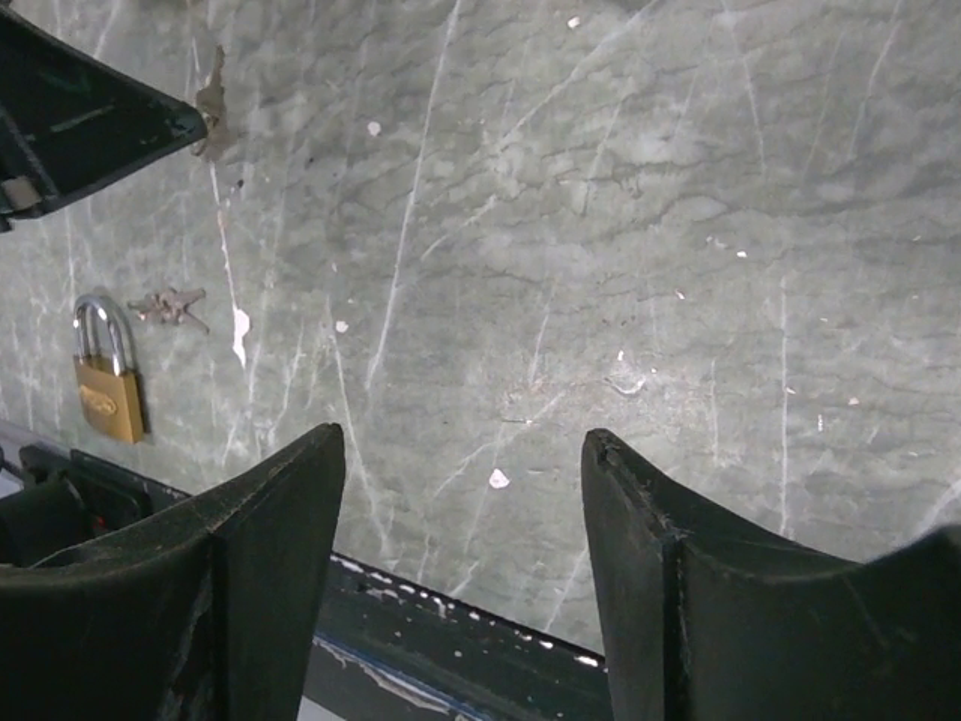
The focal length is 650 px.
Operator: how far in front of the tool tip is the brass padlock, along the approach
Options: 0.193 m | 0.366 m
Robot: 0.193 m
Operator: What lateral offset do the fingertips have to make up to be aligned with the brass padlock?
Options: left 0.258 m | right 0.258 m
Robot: left 0.258 m
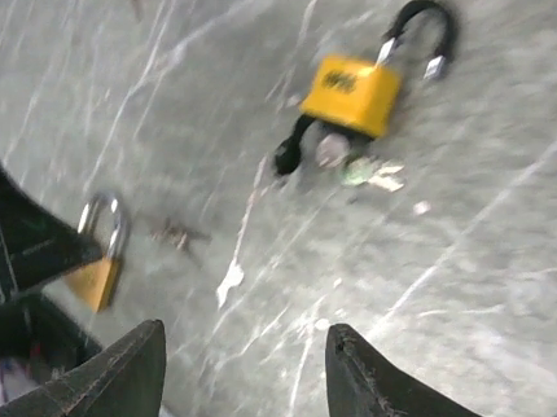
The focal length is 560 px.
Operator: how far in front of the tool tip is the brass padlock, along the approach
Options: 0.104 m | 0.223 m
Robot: 0.223 m
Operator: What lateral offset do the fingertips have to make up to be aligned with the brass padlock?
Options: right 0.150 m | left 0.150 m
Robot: left 0.150 m
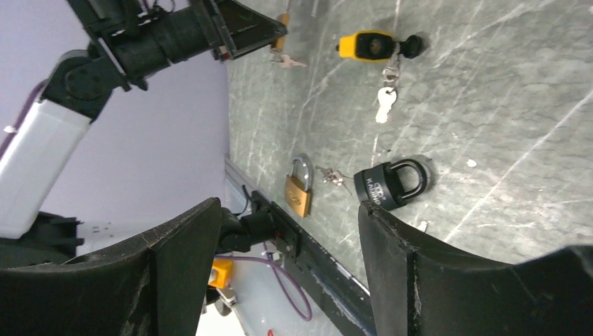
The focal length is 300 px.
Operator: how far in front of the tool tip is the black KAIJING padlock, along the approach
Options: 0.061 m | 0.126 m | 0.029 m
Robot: 0.126 m
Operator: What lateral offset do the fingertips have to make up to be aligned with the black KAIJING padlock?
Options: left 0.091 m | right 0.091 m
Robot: right 0.091 m
